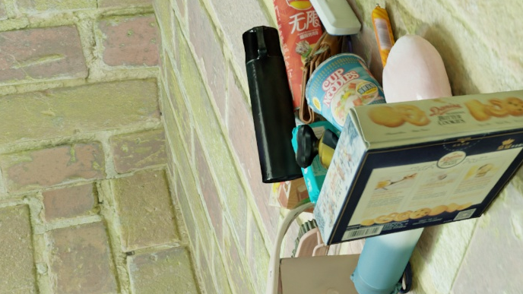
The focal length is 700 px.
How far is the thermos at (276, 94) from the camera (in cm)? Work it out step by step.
Edge pixels: (261, 25), (282, 181)
Physical size across the view: about 24.7 cm
Size in pixels = sqrt((282 - 261)^2 + (181 - 25)^2) = 157 px
Depth = focal length * physical size / size in pixels = 700 * 24.7 / 157 = 110.1 cm
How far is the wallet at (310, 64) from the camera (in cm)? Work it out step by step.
Edge pixels: (331, 34), (300, 119)
Physical size across the view: about 12.8 cm
Size in pixels = sqrt((331 - 300)^2 + (119 - 34)^2) = 90 px
Depth = focal length * physical size / size in pixels = 700 * 12.8 / 90 = 99.6 cm
